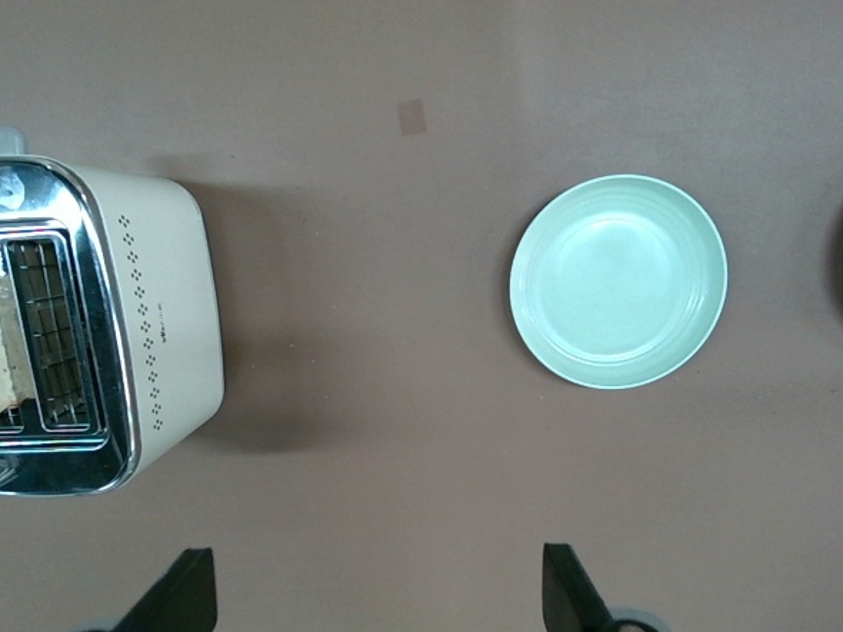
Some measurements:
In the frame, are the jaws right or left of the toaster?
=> right
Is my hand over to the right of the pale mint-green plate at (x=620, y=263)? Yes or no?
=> no
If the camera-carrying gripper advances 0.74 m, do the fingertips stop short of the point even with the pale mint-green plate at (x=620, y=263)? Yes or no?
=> no
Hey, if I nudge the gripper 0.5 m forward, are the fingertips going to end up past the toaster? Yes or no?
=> yes
